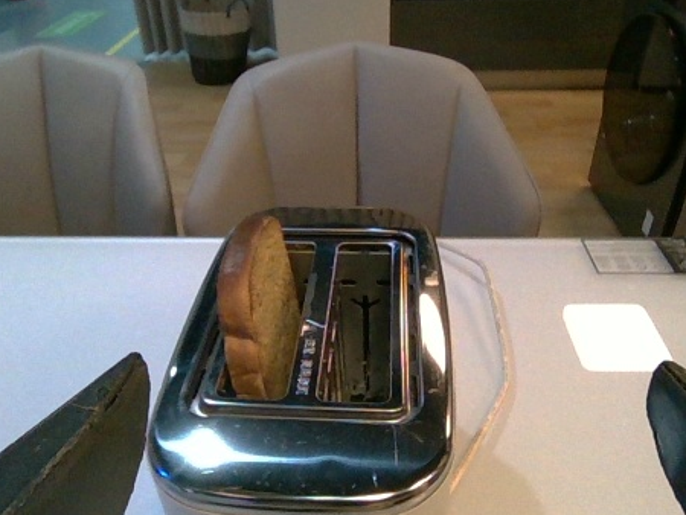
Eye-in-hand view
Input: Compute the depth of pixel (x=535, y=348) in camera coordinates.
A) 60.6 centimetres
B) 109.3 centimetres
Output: A
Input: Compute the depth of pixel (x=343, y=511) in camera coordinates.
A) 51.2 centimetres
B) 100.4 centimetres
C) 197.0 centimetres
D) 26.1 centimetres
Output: D
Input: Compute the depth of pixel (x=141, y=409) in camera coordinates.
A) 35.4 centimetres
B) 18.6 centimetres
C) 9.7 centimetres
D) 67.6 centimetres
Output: C
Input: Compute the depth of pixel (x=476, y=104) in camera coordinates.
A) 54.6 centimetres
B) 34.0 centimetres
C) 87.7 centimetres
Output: C
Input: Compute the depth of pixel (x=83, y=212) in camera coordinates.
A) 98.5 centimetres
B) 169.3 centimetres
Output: A
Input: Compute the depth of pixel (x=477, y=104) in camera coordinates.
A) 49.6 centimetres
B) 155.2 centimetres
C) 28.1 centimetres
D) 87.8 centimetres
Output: D
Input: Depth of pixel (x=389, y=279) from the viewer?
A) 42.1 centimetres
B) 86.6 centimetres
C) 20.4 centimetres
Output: A
